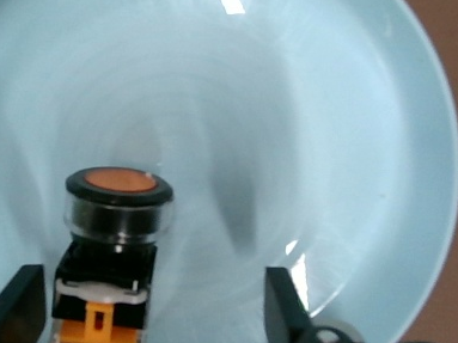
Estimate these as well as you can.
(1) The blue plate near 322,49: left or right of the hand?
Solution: Right
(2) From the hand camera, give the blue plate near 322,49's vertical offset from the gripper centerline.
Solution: 3.5 inches up
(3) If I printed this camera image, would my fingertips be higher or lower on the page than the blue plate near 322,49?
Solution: Lower
